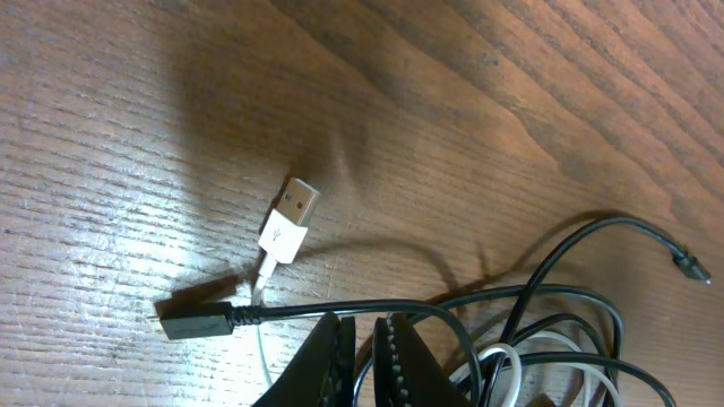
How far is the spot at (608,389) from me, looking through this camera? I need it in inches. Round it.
It's 8 inches away.
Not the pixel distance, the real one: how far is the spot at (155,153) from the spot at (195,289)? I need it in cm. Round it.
That's roughly 5 centimetres.
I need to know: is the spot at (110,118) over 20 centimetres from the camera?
No
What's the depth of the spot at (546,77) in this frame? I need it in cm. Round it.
It's about 14 centimetres away.
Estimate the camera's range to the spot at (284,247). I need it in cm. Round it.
13 centimetres.
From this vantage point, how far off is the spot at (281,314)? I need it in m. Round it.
It's 0.13 metres away.
